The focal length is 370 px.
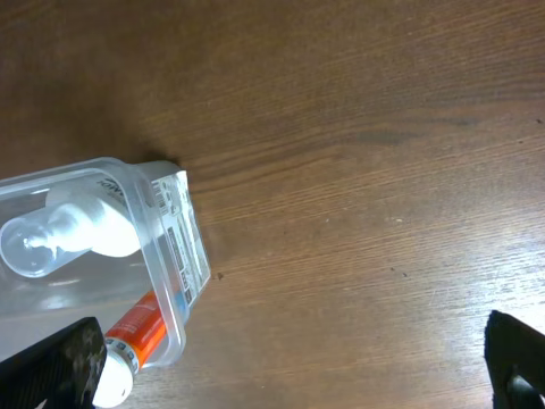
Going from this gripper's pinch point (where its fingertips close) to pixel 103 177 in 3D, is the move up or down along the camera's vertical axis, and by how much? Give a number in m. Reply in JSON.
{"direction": "up", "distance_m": 0.050}

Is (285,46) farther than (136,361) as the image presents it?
Yes

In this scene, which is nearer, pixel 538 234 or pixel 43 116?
pixel 538 234

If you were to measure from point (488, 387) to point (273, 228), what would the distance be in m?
0.23

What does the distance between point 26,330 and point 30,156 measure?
175 millimetres

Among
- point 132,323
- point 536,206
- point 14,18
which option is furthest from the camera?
point 14,18

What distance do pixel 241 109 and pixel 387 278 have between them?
18.0 centimetres

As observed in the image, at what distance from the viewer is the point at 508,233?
0.909 ft

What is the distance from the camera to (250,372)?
339mm

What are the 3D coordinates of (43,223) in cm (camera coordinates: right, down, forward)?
(-11.5, 0.9, 18.7)

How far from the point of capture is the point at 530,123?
258 millimetres

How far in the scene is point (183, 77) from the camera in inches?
11.38

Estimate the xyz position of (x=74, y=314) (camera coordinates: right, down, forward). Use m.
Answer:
(-0.189, 0.105, 0.354)

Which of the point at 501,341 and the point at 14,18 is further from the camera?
the point at 14,18

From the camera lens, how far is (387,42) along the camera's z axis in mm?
261

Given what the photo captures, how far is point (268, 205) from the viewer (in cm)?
30.1

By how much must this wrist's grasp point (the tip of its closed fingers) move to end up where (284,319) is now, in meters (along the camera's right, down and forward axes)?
(0.009, 0.066, 0.227)

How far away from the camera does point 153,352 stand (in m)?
0.23

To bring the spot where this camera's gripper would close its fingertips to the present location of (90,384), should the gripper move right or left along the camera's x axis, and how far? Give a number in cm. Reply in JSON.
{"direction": "left", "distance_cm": 4.6}

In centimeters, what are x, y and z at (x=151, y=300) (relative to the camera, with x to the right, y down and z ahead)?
(-7.9, 6.3, 24.4)

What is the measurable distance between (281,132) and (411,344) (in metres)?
0.21

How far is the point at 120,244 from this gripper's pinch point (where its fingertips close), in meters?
0.15

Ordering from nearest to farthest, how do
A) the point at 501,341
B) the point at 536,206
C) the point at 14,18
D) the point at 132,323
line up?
the point at 501,341
the point at 132,323
the point at 536,206
the point at 14,18

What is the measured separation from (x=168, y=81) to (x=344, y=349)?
268mm

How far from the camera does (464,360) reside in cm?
30.5

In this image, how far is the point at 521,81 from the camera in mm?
253

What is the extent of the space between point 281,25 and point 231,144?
96 mm
